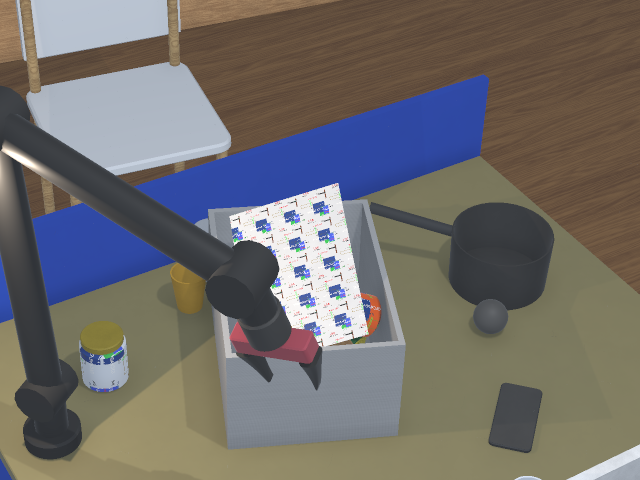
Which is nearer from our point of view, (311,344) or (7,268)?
(311,344)

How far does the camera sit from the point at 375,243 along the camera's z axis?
254.7cm

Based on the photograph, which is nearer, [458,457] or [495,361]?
[458,457]

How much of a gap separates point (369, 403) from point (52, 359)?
543mm

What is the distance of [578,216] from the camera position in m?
4.064

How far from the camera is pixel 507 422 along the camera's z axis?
2.501 metres

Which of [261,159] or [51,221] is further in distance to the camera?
[261,159]

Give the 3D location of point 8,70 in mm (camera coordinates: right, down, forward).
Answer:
(-1016, -553, 4588)

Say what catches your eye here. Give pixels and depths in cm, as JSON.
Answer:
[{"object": "pot", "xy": [493, 244], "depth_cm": 288.7}, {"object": "phone", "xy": [515, 418], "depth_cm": 250.9}]

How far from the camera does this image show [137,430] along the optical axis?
2.474 m

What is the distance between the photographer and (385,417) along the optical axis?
8.028ft

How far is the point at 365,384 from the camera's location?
2.389 metres

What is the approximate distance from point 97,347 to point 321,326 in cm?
40.2

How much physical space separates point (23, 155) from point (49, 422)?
57.5cm

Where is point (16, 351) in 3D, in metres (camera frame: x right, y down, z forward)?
(-0.566, 0.208, 2.620)

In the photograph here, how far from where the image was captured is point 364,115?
9.568 ft

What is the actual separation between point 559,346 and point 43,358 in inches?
38.60

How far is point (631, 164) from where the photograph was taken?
4271mm
